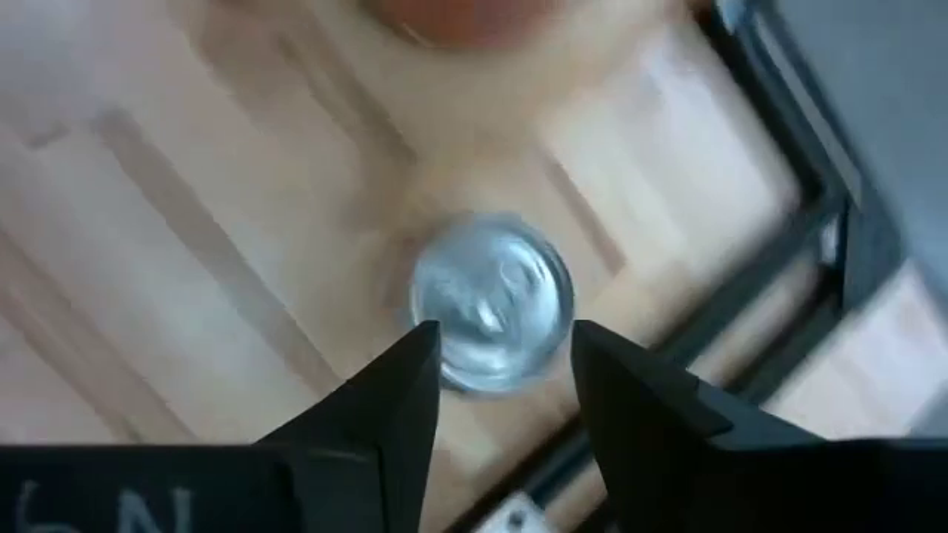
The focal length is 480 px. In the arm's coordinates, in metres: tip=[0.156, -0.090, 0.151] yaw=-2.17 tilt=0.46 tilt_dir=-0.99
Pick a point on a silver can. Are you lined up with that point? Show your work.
Silver can: pixel (495, 363)
Going straight down, the gripper lands at: (436, 314)
Gap right in the picture ≈ 0.004 m
Gap up in the picture ≈ -0.009 m
Picture right, in the arm's axes = (cos(yaw), sin(yaw)) = (cos(-2.17), sin(-2.17)) = (-0.564, -0.826)
Picture up, in the arm's axes = (-sin(yaw), cos(yaw)) = (0.826, -0.564)
Move = gap right × picture right + gap up × picture up = 0.004 × (-0.564, -0.826) + (-0.009) × (0.826, -0.564) = (-0.010, 0.002) m
Target = tip + move = (0.156, -0.090) + (-0.010, 0.002) = (0.146, -0.088) m
Distance to move = √((-0.010)² + 0.002²) = 0.010 m
Lined up (within 0.02 m)? 0.010 < 0.02, so yes
